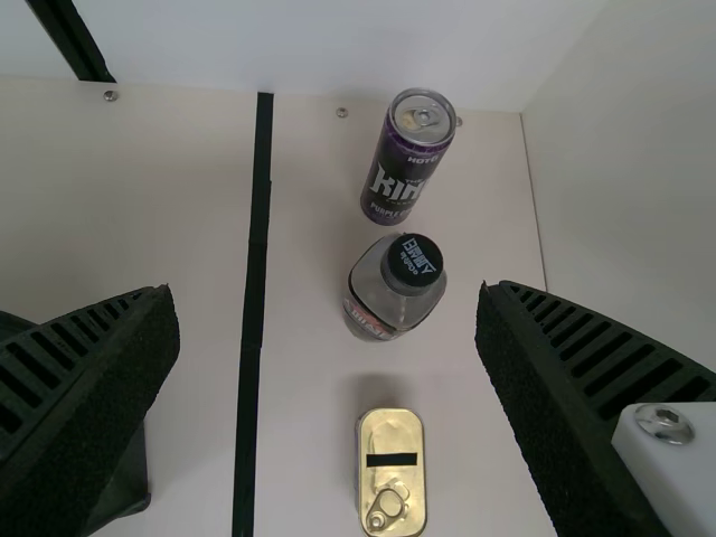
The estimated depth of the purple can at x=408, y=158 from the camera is 350 mm.
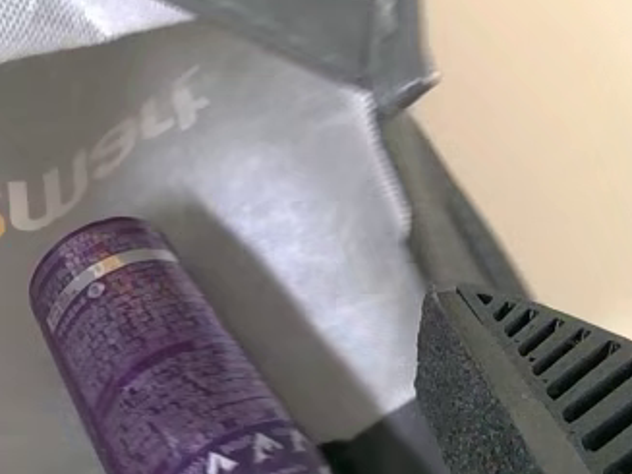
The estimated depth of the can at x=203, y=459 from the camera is 219 mm.
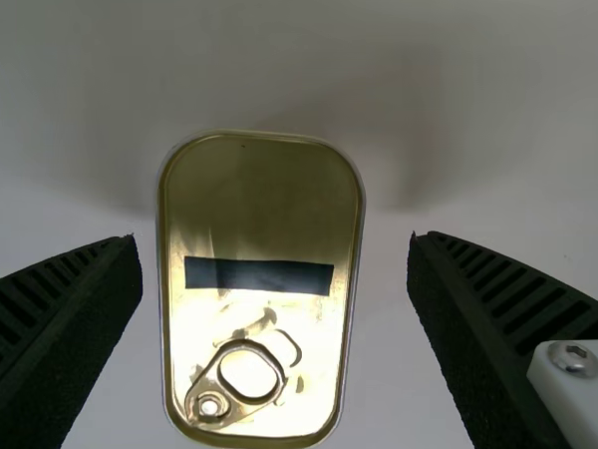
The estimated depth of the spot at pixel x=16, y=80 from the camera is 142 mm.
